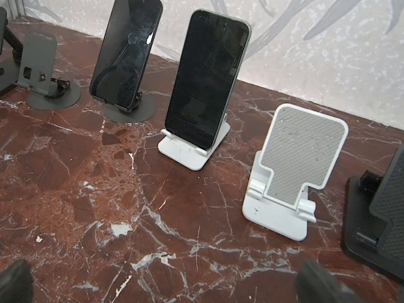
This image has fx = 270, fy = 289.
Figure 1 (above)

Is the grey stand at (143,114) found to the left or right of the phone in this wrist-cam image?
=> left
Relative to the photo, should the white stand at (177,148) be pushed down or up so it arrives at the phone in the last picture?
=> up
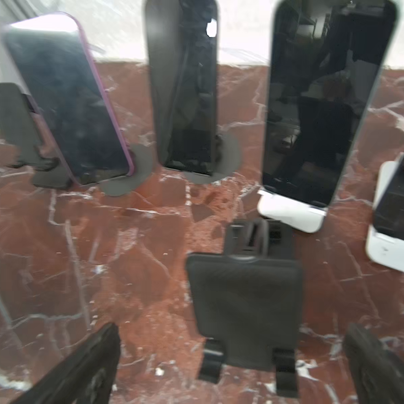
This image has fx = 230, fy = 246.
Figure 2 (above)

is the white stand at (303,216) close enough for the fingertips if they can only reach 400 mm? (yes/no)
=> yes
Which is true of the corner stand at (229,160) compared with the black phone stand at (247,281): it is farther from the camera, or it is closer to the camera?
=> farther
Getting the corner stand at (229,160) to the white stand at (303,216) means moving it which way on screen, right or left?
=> right
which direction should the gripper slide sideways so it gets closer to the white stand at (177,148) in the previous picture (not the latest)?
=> right
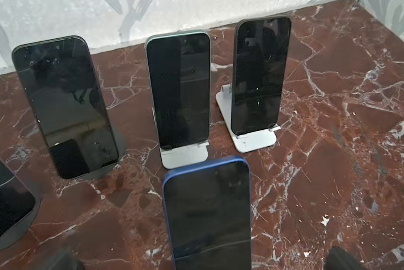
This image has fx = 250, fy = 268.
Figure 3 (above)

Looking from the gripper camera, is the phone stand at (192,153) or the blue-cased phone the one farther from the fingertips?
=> the phone stand
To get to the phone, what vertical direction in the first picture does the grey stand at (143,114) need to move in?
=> up
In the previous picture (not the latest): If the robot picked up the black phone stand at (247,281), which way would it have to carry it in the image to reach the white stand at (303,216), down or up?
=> up
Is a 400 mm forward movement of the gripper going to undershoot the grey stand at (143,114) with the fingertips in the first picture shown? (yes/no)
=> no
